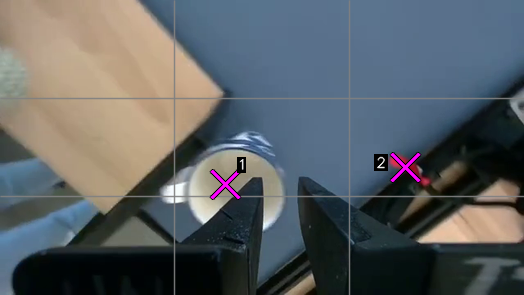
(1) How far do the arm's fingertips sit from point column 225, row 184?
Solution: ~5.3in
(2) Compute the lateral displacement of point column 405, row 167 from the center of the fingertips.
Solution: right 6.5in
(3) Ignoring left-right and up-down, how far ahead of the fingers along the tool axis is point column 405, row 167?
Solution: ~7.8in
